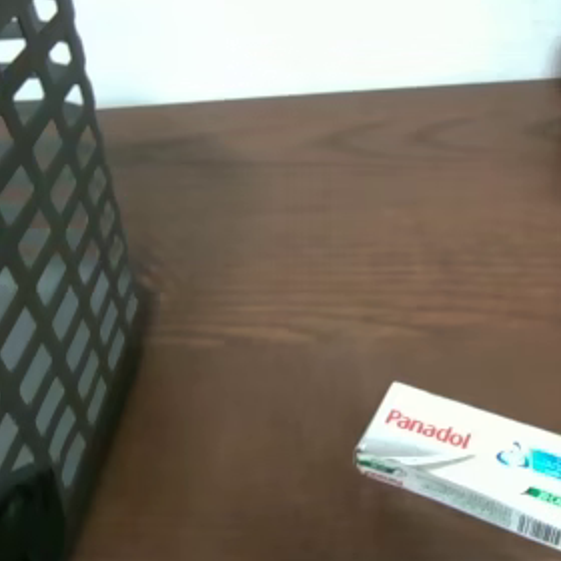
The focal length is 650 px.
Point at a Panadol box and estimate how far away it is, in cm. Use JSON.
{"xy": [527, 479], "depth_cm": 32.7}
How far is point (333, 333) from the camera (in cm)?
43.8
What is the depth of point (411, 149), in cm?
58.9
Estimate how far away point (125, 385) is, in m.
0.392
